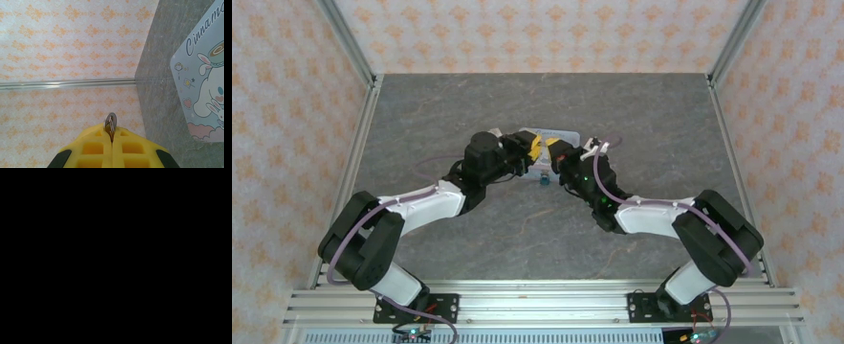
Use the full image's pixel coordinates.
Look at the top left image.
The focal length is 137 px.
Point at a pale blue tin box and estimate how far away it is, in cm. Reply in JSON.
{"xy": [206, 87], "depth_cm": 15.2}
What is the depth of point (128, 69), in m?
0.77
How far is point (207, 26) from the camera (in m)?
0.15
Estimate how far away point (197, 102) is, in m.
0.17
